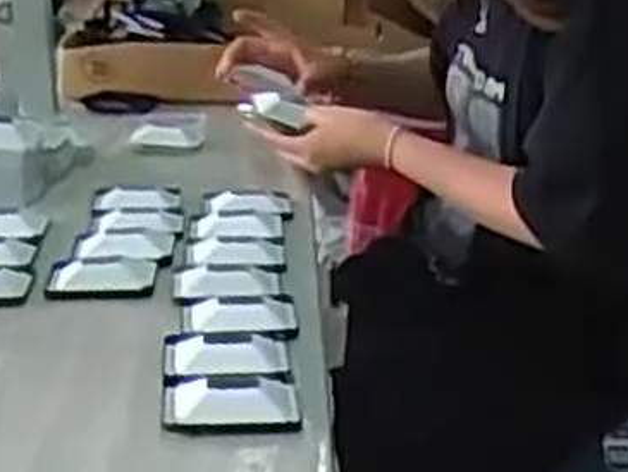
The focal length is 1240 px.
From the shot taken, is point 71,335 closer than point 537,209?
Yes

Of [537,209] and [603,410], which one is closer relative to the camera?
[537,209]

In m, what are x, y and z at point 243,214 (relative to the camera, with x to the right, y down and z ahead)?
(-0.062, -0.019, 1.079)

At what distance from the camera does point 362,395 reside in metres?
1.24

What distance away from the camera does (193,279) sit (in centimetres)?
92.5

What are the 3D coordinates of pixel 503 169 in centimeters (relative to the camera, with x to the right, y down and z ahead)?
(18.4, -6.4, 119.9)

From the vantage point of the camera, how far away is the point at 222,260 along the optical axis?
953 mm

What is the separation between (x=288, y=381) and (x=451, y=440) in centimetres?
53.4

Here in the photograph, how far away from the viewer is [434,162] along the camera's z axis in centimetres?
120.0

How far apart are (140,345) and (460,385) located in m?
0.50

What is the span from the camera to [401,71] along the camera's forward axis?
1.40 m

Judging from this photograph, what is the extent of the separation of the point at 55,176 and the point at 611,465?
2.114ft

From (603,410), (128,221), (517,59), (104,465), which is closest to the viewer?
(104,465)

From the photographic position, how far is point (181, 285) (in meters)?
0.93

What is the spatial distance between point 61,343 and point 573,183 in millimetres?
531

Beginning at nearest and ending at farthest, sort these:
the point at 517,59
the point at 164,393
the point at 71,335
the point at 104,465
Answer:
1. the point at 104,465
2. the point at 164,393
3. the point at 71,335
4. the point at 517,59

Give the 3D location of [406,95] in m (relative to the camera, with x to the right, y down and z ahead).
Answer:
(0.111, -0.167, 1.467)

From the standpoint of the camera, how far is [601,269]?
125.9 centimetres

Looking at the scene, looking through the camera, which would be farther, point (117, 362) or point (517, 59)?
point (517, 59)

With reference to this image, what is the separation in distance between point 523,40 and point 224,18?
2.224 feet

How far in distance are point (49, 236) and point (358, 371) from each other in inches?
14.20

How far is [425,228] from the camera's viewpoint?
4.369 feet

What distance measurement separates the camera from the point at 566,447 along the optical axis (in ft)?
4.23
